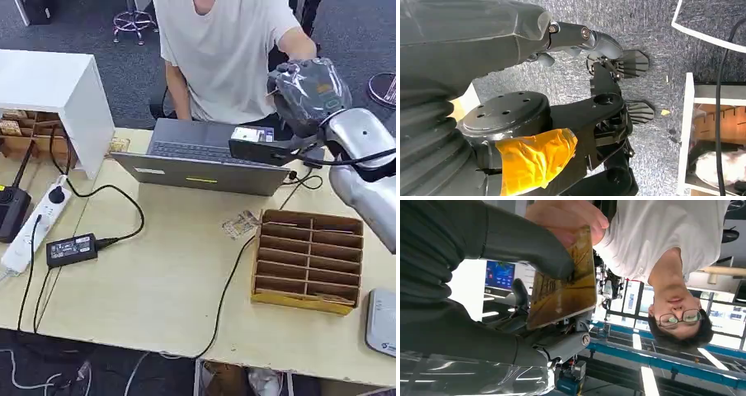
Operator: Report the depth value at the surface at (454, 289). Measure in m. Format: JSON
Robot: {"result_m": 3.20}
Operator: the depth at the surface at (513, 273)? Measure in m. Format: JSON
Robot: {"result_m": 8.60}
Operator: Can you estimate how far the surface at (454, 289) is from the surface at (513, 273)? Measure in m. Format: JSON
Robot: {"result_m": 5.55}
